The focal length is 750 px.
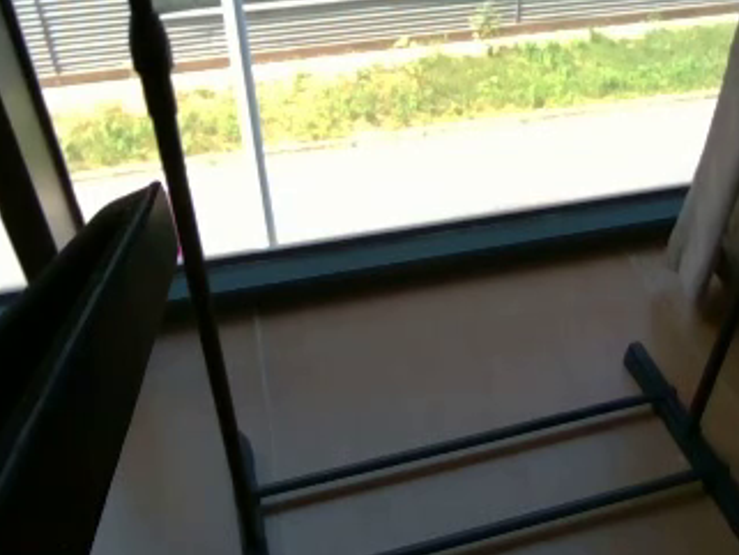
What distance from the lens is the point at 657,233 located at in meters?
1.593

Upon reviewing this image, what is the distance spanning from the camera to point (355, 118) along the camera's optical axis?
1466 millimetres

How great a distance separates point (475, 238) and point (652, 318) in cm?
38.2

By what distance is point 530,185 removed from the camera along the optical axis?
166.8 centimetres

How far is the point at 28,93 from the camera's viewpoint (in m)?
1.340

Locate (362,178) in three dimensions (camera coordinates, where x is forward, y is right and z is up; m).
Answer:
(1.568, -0.013, 0.207)

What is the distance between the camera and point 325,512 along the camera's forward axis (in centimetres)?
113.9

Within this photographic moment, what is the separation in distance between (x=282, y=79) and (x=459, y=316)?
1.803 ft

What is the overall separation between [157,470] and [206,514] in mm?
133

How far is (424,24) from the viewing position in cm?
135.3

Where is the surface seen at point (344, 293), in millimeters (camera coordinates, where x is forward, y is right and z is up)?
(1480, -48, -30)

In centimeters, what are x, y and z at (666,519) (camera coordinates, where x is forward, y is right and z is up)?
(111.2, 44.1, -35.8)

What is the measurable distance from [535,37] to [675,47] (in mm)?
314

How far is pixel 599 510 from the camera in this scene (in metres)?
1.127

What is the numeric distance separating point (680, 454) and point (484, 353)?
1.189 ft

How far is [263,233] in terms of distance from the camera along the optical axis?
1.604m

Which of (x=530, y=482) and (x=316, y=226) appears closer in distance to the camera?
(x=530, y=482)

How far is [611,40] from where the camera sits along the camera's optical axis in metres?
1.448

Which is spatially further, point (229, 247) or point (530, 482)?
point (229, 247)

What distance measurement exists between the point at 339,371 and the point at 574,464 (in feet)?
1.383
